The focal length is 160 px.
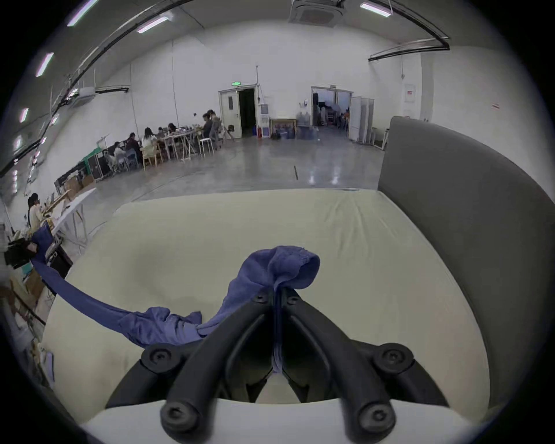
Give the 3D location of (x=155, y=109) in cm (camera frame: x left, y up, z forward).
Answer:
(533.5, 493.9, 474.9)

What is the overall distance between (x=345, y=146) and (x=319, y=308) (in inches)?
219.10

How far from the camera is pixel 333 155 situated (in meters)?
3.673

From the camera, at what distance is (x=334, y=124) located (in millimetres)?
6467

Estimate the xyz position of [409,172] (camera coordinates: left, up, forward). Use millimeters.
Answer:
(-690, 261, 652)

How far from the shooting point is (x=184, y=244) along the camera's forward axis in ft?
1.986

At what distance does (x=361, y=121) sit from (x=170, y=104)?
7.652 meters

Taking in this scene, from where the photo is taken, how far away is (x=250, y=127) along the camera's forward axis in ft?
20.197

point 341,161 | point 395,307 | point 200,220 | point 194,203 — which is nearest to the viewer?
point 395,307

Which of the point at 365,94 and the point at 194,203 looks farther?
the point at 365,94

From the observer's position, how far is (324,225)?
682 mm

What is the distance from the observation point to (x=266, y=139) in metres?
5.565

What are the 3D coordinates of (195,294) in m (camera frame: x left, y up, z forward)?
(0.250, -0.220, 0.431)

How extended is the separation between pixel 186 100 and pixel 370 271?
7844mm

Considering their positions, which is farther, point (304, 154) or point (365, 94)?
point (365, 94)

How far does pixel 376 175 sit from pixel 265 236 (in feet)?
9.590

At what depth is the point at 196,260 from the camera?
0.541 metres

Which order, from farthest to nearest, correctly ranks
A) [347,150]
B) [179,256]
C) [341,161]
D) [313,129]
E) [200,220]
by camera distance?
[313,129] → [347,150] → [341,161] → [200,220] → [179,256]

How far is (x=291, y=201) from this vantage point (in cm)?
85.1

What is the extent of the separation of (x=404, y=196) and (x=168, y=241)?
1201mm

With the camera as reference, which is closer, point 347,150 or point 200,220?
point 200,220

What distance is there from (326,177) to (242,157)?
208.7cm

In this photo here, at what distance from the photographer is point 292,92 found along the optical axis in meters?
5.005
